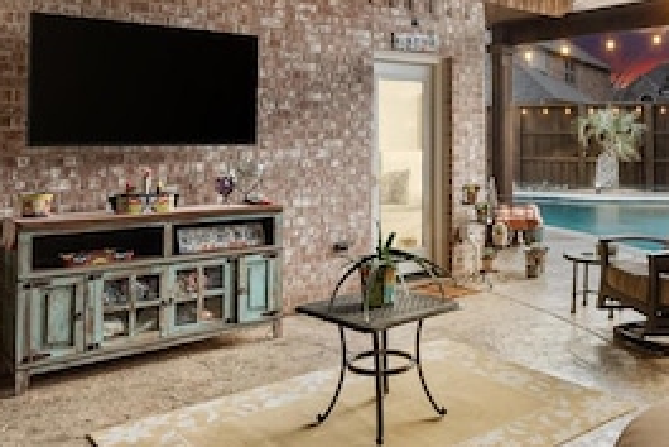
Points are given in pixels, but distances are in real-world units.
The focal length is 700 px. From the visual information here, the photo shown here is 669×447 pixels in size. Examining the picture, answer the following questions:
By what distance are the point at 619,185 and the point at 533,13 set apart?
8.65 m

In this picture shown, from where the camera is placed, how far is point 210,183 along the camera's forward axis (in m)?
5.36

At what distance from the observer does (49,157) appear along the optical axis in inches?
189

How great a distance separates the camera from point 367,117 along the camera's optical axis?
19.7ft

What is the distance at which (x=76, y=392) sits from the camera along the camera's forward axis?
4336 mm

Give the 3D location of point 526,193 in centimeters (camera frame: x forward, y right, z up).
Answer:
(1474, 422, 66)

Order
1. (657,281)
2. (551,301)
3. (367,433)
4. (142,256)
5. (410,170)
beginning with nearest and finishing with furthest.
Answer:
1. (367,433)
2. (657,281)
3. (142,256)
4. (551,301)
5. (410,170)

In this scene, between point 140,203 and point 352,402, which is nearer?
point 352,402

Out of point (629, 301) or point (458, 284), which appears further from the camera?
point (458, 284)

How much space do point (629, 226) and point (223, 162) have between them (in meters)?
7.60

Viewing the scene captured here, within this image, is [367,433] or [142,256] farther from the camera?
[142,256]

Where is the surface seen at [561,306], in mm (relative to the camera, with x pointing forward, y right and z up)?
(5412, 1828, -666)

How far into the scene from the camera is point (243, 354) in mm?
4793

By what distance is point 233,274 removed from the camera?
4.89 m

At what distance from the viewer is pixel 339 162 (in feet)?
19.4

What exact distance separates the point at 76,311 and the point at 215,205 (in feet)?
3.56

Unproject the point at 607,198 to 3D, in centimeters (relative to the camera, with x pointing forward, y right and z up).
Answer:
(1277, 530, 47)

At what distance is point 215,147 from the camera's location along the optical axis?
5.36 m

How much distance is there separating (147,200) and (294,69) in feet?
5.20

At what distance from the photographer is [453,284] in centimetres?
642

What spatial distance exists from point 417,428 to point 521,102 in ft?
47.2

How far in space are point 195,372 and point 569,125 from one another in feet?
41.3

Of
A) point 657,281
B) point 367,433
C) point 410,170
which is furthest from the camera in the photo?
point 410,170
